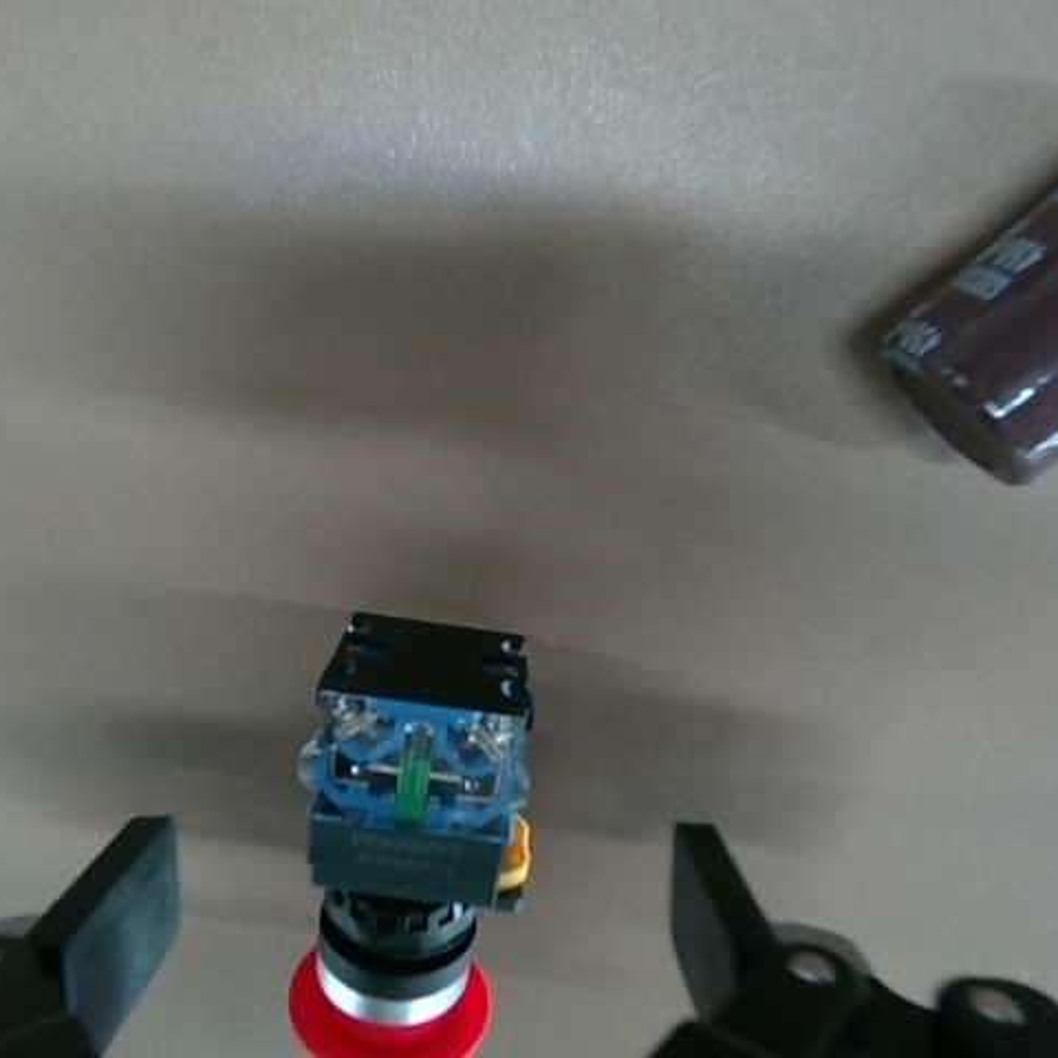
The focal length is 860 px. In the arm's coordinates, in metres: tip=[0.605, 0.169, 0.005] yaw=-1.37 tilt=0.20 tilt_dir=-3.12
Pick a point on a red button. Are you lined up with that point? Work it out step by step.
Red button: pixel (413, 821)
Where the gripper would land: (432, 842)
Gap right in the image: about 0.000 m
Gap up in the image: about 0.022 m
Image right, in the arm's axes = (cos(yaw), sin(yaw)) = (cos(-1.37), sin(-1.37)) = (0.199, -0.980)
Image up, in the arm's axes = (-sin(yaw), cos(yaw)) = (0.980, 0.199)
Move = gap right * image right + gap up * image up = 0.000 * (0.199, -0.980) + 0.022 * (0.980, 0.199) = (0.022, 0.004) m
Target = tip + move = (0.605, 0.169) + (0.022, 0.004) = (0.627, 0.173) m
Length of the move = sqrt(0.022^2 + 0.004^2) = 0.022 m
Lined up (within 0.02 m)? 0.022 >= 0.02, so no
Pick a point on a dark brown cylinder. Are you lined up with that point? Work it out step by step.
Dark brown cylinder: pixel (1045, 331)
Where the gripper would land: (432, 842)
Gap right in the image: about 0.087 m
Gap up in the image: about 0.097 m
Image right, in the arm's axes = (cos(yaw), sin(yaw)) = (cos(-1.37), sin(-1.37)) = (0.199, -0.980)
Image up, in the arm's axes = (-sin(yaw), cos(yaw)) = (0.980, 0.199)
Move = gap right * image right + gap up * image up = 0.087 * (0.199, -0.980) + 0.097 * (0.980, 0.199) = (0.112, -0.066) m
Target = tip + move = (0.605, 0.169) + (0.112, -0.066) = (0.717, 0.103) m
Length of the move = sqrt(0.112^2 + (-0.066)^2) = 0.130 m
Lined up (within 0.02 m)? 0.130 >= 0.02, so no
